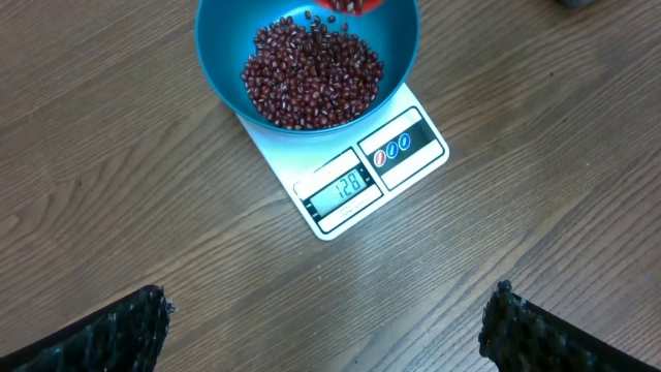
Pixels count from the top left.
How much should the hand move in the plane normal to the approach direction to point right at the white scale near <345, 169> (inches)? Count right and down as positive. (0.5, 2.1)
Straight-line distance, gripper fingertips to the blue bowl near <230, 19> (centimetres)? 27.0
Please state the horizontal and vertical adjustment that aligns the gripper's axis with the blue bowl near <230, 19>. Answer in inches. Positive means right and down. (-3.4, -3.0)
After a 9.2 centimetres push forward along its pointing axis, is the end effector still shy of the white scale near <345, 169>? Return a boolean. True
